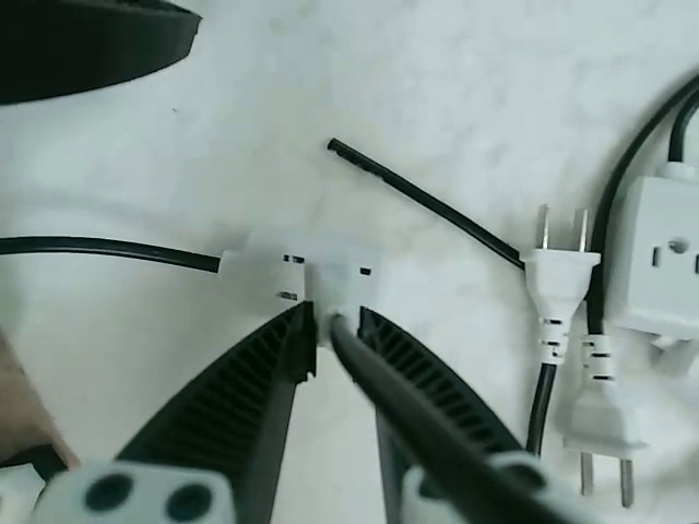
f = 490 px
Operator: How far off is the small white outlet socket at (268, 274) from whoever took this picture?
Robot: 172 millimeters
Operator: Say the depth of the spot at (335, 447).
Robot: 175 millimeters
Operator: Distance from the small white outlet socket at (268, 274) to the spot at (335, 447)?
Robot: 65 millimeters
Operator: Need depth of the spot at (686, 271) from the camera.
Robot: 153 millimeters
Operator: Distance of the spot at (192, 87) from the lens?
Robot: 189 millimeters
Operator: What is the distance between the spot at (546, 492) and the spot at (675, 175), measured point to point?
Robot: 140 millimeters
